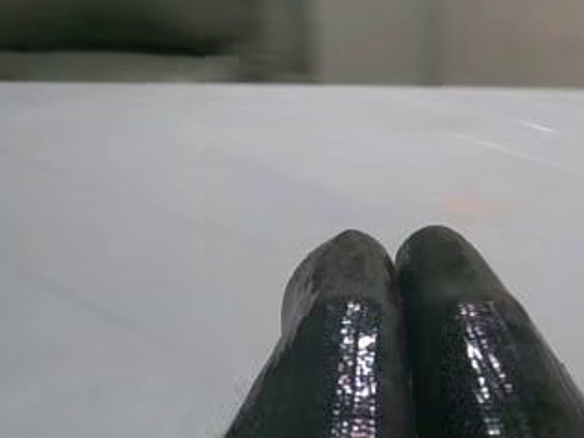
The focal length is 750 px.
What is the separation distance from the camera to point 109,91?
0.89 m

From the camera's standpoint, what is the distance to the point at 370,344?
6.8 cm

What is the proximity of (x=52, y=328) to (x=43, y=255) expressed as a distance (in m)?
0.08

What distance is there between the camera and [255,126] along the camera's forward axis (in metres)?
0.82

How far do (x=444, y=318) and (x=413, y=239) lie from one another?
0.085ft

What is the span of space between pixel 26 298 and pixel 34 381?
0.07m

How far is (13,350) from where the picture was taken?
319 mm

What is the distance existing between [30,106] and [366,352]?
858 millimetres

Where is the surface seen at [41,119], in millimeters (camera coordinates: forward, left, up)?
(823, 270, 108)

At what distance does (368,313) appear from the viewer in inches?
2.82

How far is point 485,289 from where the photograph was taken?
0.253 ft

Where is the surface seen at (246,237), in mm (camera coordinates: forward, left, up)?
(448, 27, -11)

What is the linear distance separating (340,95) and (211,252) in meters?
0.47

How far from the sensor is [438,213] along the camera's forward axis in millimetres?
502

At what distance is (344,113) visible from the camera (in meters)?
0.83

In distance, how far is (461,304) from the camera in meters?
0.07

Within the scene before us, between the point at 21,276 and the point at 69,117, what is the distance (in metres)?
0.48

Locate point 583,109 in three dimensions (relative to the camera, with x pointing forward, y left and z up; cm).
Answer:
(81.9, -32.3, 12.1)
